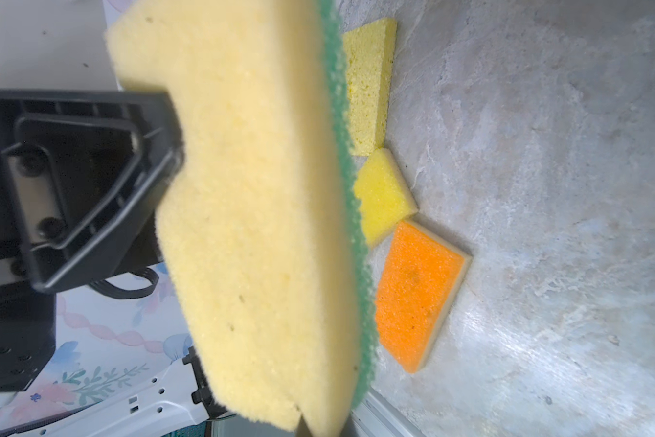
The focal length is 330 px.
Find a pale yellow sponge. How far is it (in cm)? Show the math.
Location: (382, 191)
Edge pixels: (364, 164), (393, 227)
Span in pixels = sqrt((393 - 364)^2 + (227 - 164)^2) = 69 px
Real span ≈ 7.0 cm
Depth = focal length * real span / span in pixels = 330 * 7.0 / 69 = 33.5 cm
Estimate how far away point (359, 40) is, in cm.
34.0
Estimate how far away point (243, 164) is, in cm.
6.9
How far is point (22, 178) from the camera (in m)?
0.110
